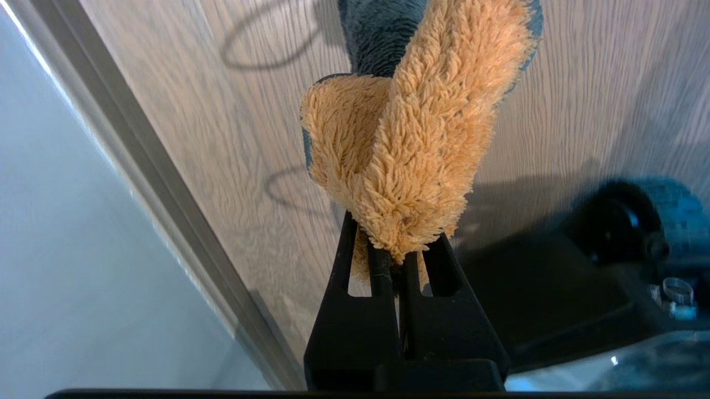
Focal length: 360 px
Q1. Say whether pixel (31,31) sits closer to the lens than pixel (544,58) does.
[A] Yes [B] No
A1. A

Q2. Say whether the floor at (582,100) sits closer to the lens than pixel (110,369) does.
[A] No [B] Yes
A2. A

Q3. Need depth of pixel (100,348) from the camera.
[A] 23 inches [B] 14 inches [C] 39 inches
A3. B

Q4. distance from the floor at (582,100) to pixel (544,58)?
[A] 6 inches [B] 3 inches [C] 11 inches [D] 2 inches
A4. B

Q5. Check whether the distance from the camera to pixel (280,57) is below 30 inches.
[A] No [B] Yes
A5. B

Q6. how far apart pixel (31,31) and pixel (100,348)
[A] 8 inches [B] 12 inches
A6. B

Q7. depth from camera for pixel (108,96)
[A] 15 inches [B] 30 inches
A7. A

